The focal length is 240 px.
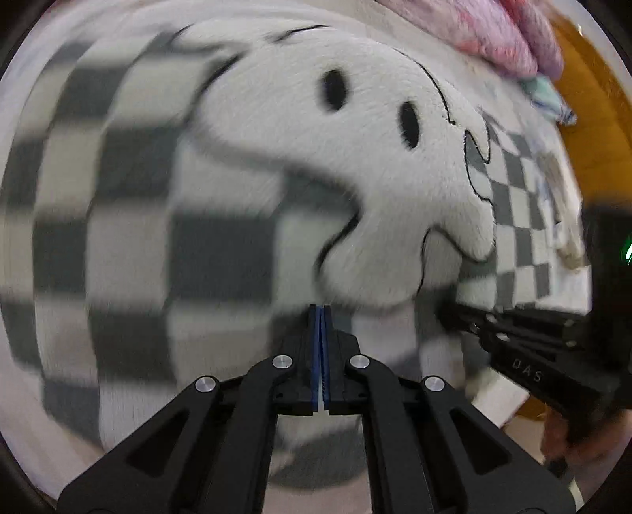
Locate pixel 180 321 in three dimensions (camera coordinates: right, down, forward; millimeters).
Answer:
(-70, 34, 108)

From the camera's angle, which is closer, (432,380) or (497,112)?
(432,380)

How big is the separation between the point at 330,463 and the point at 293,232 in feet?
0.547

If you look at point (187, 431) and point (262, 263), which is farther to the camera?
point (262, 263)

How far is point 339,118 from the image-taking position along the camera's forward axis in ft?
0.399

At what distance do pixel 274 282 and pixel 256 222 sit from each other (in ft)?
0.101

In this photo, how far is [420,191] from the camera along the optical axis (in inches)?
5.41

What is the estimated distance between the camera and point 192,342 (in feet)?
0.360

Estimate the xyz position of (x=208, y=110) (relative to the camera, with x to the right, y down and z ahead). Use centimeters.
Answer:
(-5.6, -7.7, 10.3)

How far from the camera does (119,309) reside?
98mm

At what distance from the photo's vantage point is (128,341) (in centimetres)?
9.8

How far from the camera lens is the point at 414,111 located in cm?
13.8

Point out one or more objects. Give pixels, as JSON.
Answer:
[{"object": "pale green cloth", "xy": [549, 94]}]

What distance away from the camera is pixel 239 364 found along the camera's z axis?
0.116 metres

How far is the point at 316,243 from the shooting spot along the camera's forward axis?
0.414 ft

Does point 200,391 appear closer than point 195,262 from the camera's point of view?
Yes

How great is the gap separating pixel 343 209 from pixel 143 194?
0.109 m
